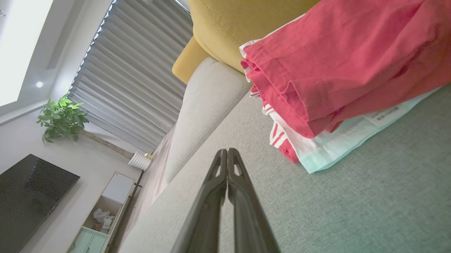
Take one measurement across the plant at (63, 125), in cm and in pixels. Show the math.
True size ≈ 65.1 cm
Opposite edges: (56, 101), (68, 139)
Size in pixels = sqrt((68 - 56)^2 + (139 - 101)^2) = 40 px
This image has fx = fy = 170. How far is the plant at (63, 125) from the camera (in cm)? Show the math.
Distance = focal length * true size / size in pixels = 170 * 65.1 / 40 = 276.7 cm
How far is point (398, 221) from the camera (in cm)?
10.4
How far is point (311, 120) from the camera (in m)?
0.137
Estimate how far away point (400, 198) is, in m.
0.109
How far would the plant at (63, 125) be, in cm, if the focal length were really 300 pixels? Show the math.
Distance = focal length * true size / size in pixels = 300 * 65.1 / 40 = 488.2 cm
